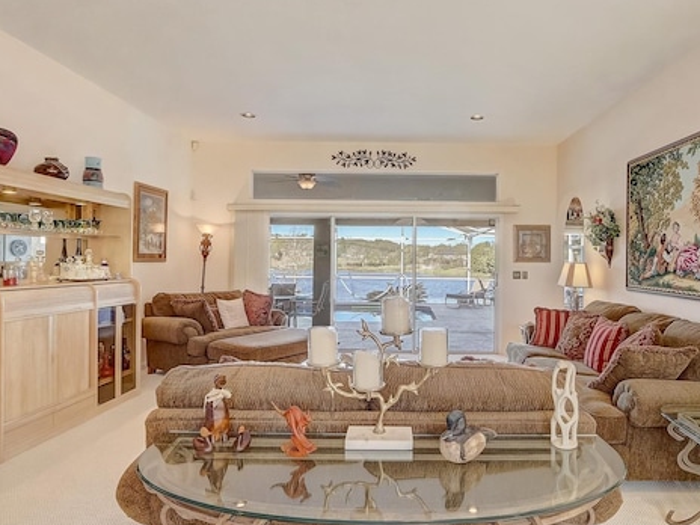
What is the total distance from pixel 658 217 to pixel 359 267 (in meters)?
3.89

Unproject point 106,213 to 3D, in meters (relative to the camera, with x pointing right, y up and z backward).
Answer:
(-2.21, 0.46, -4.88)

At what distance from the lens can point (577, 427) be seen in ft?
5.77

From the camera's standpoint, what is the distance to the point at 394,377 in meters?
1.92

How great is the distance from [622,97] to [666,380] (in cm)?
291

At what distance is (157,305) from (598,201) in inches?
192

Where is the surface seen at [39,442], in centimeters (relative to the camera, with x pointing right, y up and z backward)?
(-209, -122, -374)

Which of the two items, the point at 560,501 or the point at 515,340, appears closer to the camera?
the point at 560,501

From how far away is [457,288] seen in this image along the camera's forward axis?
22.6ft

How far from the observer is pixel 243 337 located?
553cm

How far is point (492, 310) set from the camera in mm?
6805

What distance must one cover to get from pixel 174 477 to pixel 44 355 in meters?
2.75

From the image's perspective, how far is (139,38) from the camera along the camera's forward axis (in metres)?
3.69

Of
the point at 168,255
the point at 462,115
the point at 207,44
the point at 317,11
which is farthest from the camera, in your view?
the point at 168,255

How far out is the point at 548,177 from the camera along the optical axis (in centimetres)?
656

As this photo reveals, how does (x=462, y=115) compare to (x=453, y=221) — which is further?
(x=453, y=221)

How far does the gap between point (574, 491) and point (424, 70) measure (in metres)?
3.41

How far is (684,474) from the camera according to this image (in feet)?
8.96

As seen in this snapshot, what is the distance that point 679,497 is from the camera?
8.76 feet

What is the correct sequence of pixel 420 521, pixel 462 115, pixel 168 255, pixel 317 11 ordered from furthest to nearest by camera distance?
pixel 168 255 > pixel 462 115 > pixel 317 11 > pixel 420 521

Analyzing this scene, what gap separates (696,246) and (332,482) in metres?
3.25

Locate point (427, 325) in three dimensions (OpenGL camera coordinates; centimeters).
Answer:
(108, -85, -694)

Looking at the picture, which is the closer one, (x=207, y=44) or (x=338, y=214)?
(x=207, y=44)
